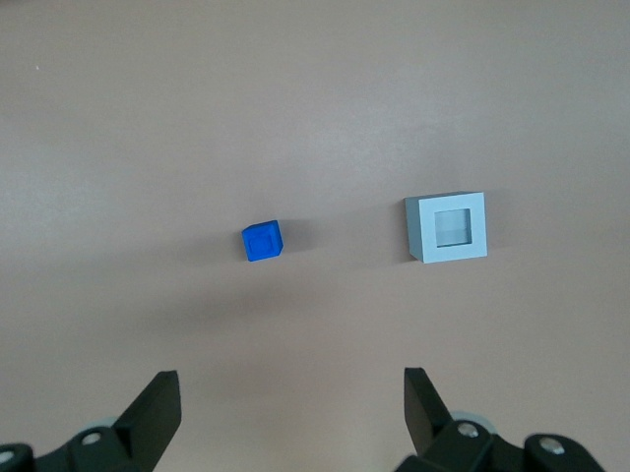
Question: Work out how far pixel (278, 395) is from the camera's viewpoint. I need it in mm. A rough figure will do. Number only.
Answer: 636

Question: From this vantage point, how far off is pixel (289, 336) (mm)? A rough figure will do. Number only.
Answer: 622

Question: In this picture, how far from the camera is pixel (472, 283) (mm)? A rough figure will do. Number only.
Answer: 614

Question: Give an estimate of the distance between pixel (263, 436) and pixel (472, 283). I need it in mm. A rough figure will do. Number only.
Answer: 436

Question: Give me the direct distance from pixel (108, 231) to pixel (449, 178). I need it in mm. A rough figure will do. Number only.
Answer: 543

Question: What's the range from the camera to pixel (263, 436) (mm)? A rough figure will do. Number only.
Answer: 645

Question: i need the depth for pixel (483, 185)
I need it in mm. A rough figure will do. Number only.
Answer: 594

